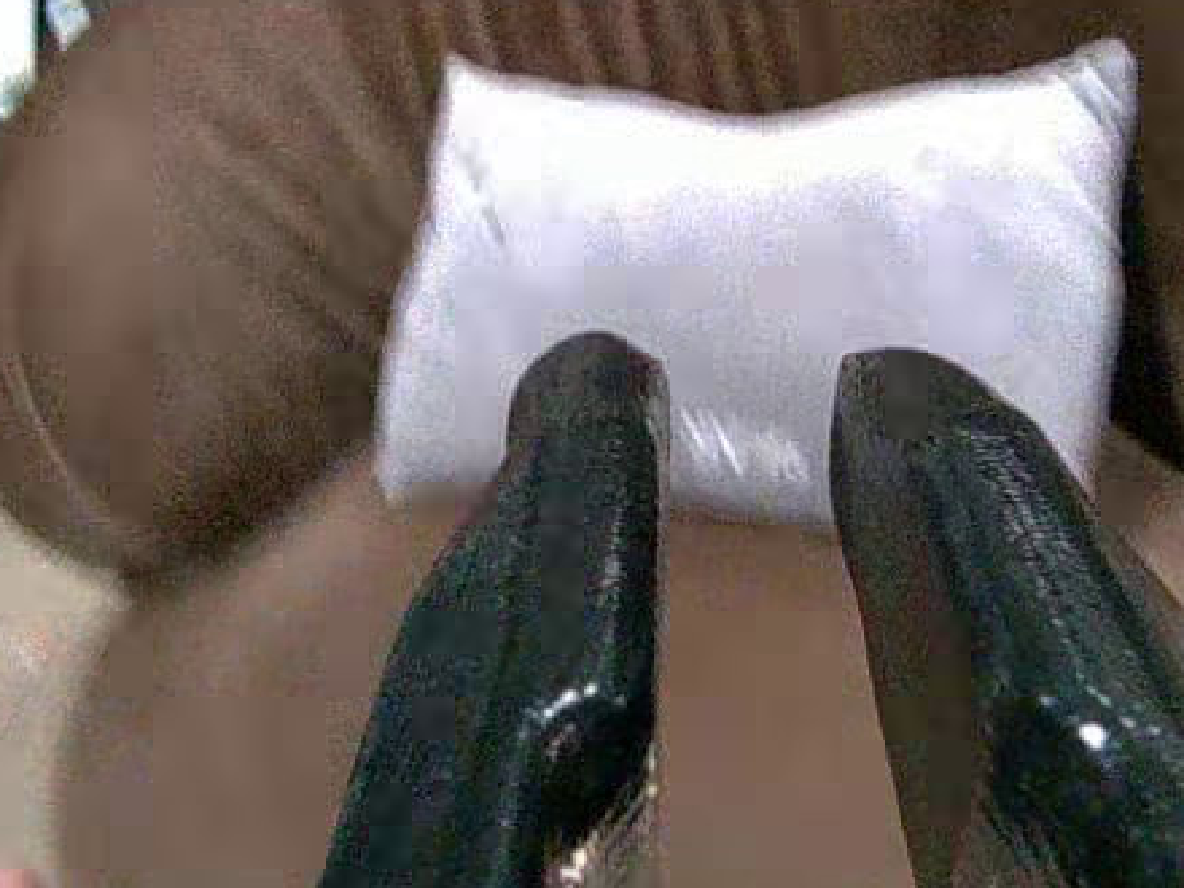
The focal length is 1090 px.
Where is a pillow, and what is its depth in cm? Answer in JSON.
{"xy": [935, 216], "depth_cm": 49.2}
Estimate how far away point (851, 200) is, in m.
0.508
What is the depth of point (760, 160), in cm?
53.8
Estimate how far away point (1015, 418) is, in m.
0.077
